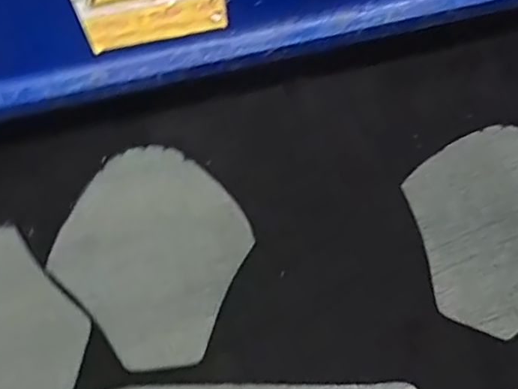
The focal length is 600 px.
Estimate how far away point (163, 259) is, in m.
0.600
